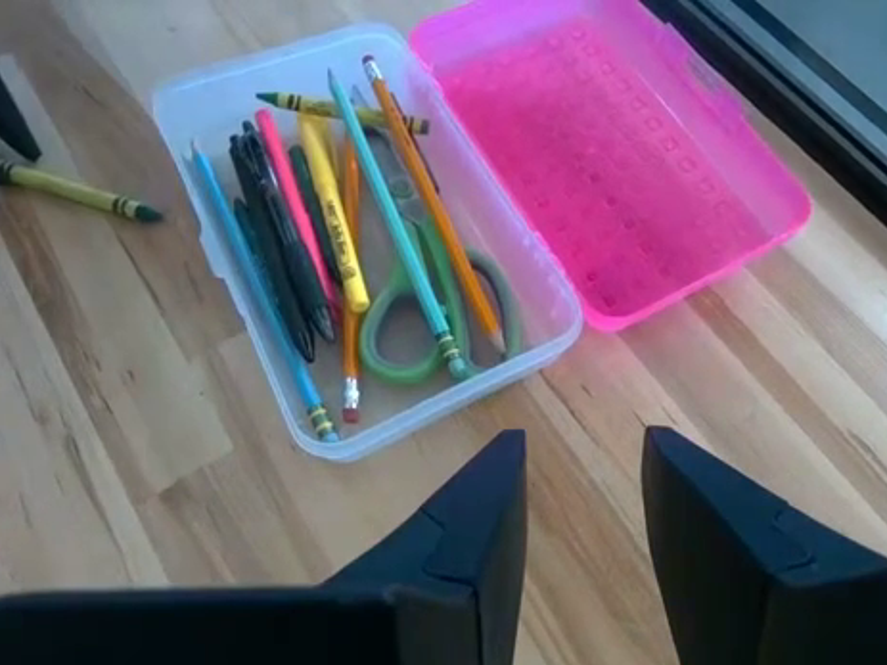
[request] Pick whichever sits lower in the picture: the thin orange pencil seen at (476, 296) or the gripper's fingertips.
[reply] In the picture, the gripper's fingertips appear lower than the thin orange pencil seen at (476, 296).
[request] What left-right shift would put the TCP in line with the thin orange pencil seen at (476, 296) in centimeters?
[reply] Maybe 3.1 centimetres to the left.
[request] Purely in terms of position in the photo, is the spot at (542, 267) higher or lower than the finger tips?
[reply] In the photo, the spot at (542, 267) appears higher than the finger tips.
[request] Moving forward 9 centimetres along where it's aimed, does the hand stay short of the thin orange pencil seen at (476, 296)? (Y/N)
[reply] Y
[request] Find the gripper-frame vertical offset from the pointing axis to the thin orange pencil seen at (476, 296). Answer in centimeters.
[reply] It's 2.6 centimetres down.
